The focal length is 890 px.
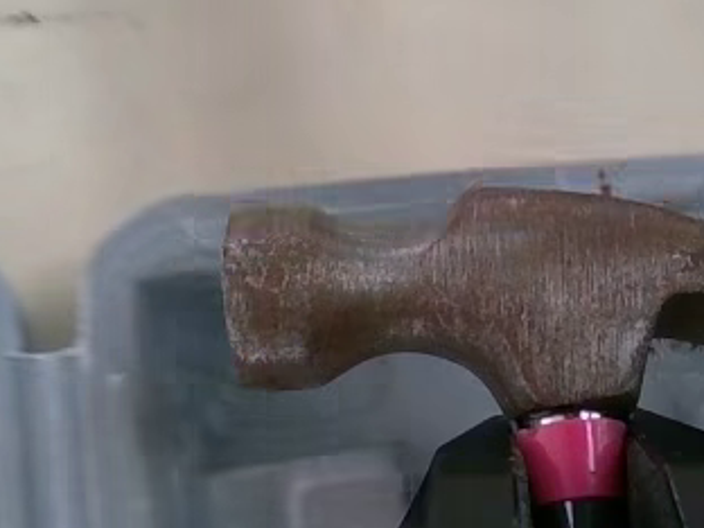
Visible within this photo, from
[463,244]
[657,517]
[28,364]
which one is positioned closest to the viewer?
[657,517]

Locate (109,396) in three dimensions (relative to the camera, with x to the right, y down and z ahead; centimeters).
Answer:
(-3.1, 1.8, 12.3)

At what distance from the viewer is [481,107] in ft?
0.506

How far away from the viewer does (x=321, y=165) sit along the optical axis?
5.93 inches

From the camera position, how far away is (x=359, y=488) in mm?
125

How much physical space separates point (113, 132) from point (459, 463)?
0.090 metres

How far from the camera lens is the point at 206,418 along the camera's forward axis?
0.423 feet

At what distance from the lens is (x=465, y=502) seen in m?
0.077

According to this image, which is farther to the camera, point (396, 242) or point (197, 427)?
point (197, 427)

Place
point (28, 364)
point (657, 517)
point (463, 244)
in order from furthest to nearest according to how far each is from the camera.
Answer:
point (28, 364) → point (463, 244) → point (657, 517)

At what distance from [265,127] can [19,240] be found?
0.135 feet

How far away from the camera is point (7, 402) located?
122mm

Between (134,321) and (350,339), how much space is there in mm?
43

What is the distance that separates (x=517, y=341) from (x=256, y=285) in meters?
0.027

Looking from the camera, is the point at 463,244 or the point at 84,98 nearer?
the point at 463,244

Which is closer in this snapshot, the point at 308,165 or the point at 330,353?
the point at 330,353

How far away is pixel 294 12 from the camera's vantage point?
0.157 m

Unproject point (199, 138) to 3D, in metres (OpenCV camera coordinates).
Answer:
(-0.024, -0.020, 0.151)

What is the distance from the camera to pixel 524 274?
0.299 ft

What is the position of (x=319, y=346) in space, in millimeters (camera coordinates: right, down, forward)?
(-3, 9, 93)

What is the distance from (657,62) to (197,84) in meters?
0.079

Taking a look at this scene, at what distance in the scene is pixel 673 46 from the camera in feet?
0.518

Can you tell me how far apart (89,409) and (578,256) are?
68 millimetres
